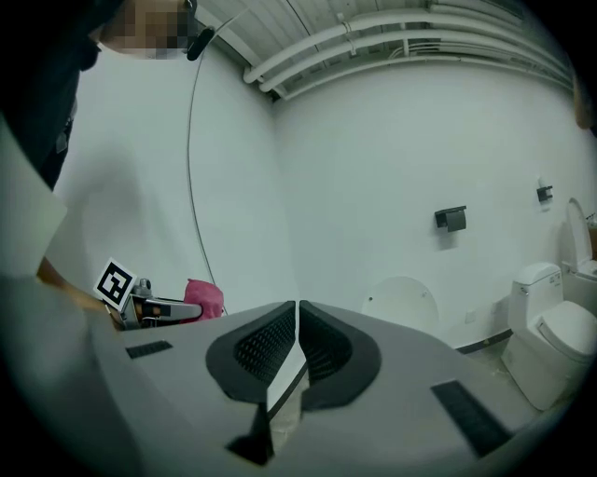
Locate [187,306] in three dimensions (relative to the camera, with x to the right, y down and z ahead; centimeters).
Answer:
(-19.2, 12.0, 18.9)

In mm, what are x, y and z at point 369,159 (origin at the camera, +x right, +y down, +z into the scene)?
(481, -524, 837)

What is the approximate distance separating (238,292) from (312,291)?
0.59 meters

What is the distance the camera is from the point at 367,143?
2.738 feet

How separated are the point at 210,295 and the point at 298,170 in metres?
1.09

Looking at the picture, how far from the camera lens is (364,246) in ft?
2.85

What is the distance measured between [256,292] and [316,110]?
4.960 ft

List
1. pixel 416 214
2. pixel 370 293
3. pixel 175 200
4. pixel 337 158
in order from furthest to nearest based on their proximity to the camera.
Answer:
pixel 337 158 > pixel 416 214 > pixel 370 293 > pixel 175 200

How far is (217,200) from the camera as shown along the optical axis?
611mm

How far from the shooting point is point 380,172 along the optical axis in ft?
2.66

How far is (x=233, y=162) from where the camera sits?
28.42 inches

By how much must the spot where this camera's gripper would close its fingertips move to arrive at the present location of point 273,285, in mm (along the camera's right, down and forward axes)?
(-156, 261, 751)

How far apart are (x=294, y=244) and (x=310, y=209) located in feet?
0.99

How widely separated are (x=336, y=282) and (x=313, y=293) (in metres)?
0.20

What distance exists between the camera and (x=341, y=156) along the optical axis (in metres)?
0.93

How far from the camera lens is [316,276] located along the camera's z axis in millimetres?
1019

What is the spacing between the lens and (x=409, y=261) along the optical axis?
73.1 centimetres

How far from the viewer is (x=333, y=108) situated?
3.074ft

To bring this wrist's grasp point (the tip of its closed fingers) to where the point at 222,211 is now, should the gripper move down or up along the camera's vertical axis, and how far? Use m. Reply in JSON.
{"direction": "up", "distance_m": 0.175}

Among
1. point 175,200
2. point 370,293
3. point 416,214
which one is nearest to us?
point 175,200

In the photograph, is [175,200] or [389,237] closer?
[175,200]

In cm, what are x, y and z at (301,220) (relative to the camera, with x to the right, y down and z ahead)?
(1.7, -12.2, 107.8)

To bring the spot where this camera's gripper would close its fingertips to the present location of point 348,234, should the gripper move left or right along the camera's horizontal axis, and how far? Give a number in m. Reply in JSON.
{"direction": "right", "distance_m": 0.335}

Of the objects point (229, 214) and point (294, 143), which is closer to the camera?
point (229, 214)

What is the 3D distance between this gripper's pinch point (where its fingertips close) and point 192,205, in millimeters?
614

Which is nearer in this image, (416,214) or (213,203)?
(213,203)

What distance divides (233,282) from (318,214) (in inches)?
27.99
